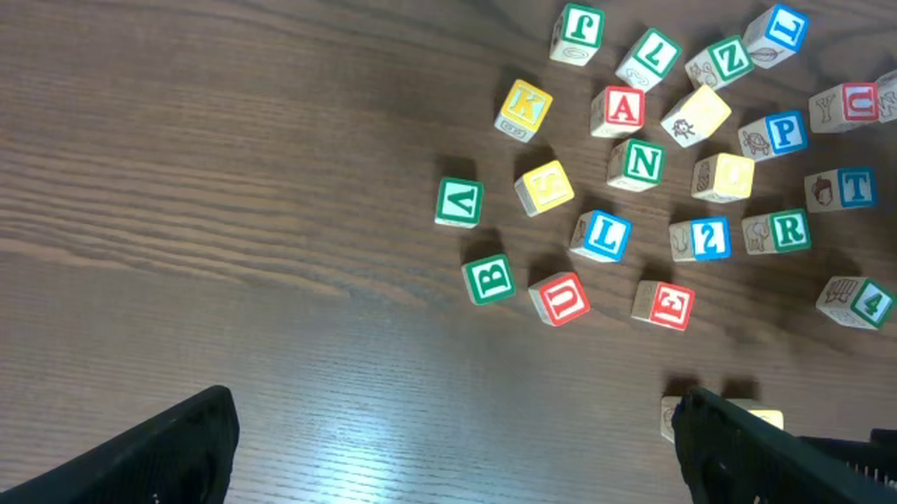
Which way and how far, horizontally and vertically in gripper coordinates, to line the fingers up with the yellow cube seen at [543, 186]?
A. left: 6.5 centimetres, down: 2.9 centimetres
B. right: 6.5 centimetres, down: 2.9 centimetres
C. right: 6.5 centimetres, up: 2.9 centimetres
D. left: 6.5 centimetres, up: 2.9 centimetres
B.
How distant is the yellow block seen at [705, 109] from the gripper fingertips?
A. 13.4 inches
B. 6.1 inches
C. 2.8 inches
A.
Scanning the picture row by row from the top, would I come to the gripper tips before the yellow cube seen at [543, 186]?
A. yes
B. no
B.
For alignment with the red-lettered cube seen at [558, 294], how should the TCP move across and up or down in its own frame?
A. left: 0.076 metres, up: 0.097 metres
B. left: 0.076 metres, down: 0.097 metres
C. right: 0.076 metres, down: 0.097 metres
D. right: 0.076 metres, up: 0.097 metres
C.
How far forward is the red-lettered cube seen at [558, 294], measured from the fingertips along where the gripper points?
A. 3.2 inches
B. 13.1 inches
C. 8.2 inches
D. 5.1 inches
C.
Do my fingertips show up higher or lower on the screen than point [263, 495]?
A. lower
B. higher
B.
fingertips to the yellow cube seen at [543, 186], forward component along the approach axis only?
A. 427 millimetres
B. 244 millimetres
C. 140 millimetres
B.
